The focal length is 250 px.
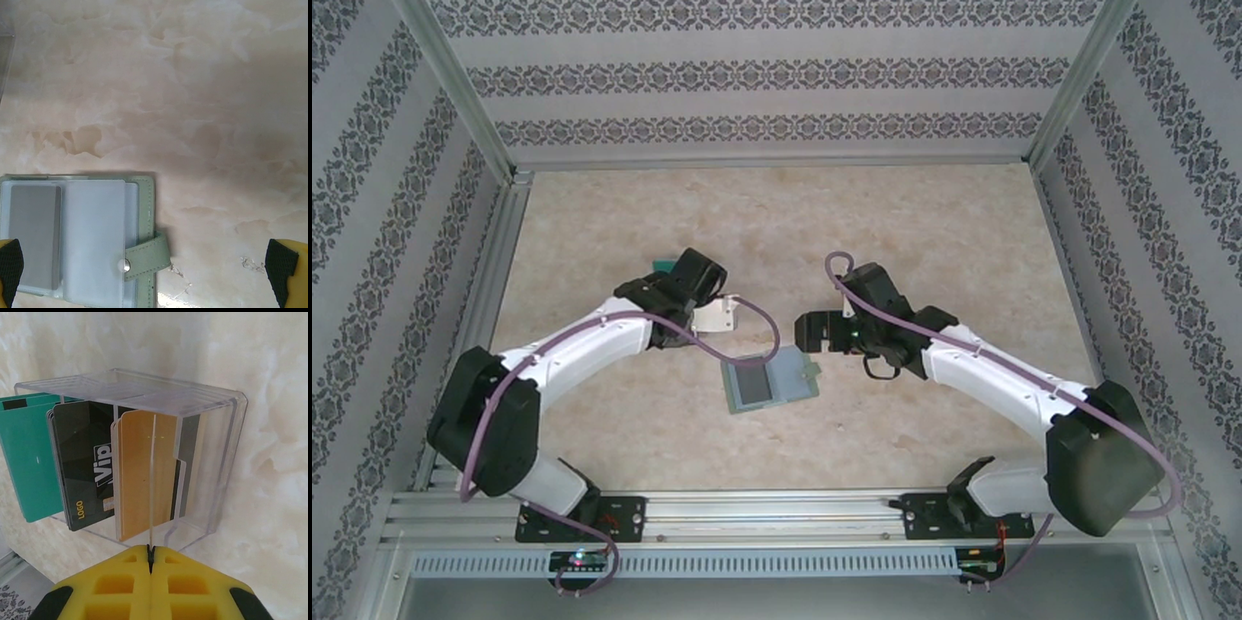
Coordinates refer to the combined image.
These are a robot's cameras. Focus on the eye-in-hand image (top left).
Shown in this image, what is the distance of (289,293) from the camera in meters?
0.081

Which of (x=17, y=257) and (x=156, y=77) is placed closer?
(x=17, y=257)

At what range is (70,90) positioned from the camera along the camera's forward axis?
0.229 metres

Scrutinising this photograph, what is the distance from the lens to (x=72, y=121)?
22.5 centimetres

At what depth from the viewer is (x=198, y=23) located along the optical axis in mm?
200

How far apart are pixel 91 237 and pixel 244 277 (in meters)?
0.116

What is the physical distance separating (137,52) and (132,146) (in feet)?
0.260

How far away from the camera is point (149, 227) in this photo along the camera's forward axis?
0.188 m

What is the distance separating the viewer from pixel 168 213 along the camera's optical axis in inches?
7.50

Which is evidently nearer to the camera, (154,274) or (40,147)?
(154,274)

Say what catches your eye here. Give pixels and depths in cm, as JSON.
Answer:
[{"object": "table", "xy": [226, 96], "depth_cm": 18.7}, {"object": "grey panel", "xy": [34, 234], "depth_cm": 21.5}, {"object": "snap strap", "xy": [149, 255], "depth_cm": 17.8}, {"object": "card holder", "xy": [98, 237], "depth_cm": 19.6}]

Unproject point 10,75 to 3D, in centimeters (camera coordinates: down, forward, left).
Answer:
(-8.2, 25.4, 14.9)

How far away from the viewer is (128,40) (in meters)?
0.217

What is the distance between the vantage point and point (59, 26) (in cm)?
24.2

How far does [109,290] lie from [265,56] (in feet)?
0.679

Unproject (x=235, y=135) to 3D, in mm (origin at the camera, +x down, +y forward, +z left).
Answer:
(-13, 182, -58)

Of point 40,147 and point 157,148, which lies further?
point 40,147

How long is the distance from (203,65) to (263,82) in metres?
0.046
